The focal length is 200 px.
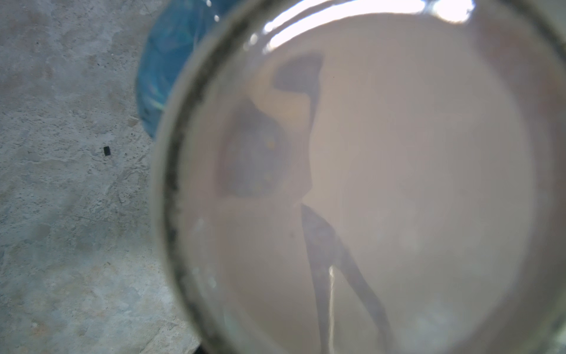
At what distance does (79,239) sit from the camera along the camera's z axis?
0.156 metres

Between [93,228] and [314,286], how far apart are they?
0.177 metres

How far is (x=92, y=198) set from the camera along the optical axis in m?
0.154

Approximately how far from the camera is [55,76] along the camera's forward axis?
0.482 ft

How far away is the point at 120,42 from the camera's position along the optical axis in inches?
5.70

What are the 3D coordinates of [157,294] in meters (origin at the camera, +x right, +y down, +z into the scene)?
(-0.097, 0.084, 0.159)

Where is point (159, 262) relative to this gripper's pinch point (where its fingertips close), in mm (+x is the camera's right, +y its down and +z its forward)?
(-94, 8, 63)

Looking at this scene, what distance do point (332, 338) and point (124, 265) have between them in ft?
0.551

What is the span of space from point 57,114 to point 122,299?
0.142 meters

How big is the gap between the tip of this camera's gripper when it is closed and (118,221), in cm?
14.0

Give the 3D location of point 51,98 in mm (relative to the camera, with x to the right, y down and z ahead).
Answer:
(-170, -59, 148)

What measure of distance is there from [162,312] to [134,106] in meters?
0.152

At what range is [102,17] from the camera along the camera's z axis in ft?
0.471

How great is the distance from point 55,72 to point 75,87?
0.017 m

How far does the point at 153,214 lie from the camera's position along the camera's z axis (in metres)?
0.154

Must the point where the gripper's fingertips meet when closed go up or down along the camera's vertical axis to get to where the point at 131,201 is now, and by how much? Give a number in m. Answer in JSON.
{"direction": "up", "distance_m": 0.038}

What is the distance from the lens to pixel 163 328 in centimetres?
16.1

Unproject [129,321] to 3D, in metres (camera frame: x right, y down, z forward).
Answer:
(-0.121, 0.105, 0.161)

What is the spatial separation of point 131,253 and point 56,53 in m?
0.149

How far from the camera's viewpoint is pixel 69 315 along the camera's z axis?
6.32 inches

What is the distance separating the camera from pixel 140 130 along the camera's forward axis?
149 millimetres
